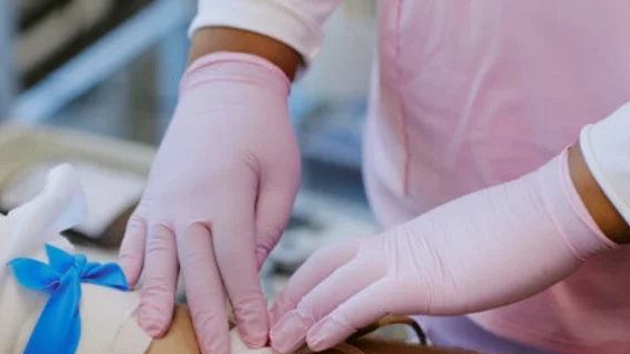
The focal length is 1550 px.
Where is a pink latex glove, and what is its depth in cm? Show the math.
Position in the image: (445, 262)
Opposite edges: (274, 319), (585, 212)
Span in the image = sqrt((585 - 274)^2 + (319 - 212)^2) = 329 px
Real span ≈ 20.4 cm
Distance = focal length * real span / span in the image = 1550 * 20.4 / 329 = 96.1 cm
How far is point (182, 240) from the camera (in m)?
1.012
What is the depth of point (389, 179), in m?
1.150
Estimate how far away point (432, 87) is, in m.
1.059
